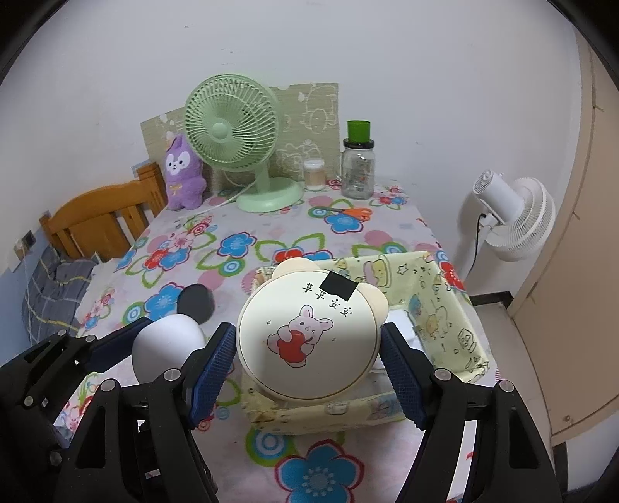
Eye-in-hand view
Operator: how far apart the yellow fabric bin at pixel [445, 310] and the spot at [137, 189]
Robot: About 85.9 cm.
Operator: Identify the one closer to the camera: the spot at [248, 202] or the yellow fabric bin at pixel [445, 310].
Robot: The yellow fabric bin at pixel [445, 310].
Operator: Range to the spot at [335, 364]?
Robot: About 10.4 cm.
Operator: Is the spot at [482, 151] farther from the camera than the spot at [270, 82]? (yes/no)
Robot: Yes.
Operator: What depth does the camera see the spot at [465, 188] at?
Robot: About 64.5 cm.
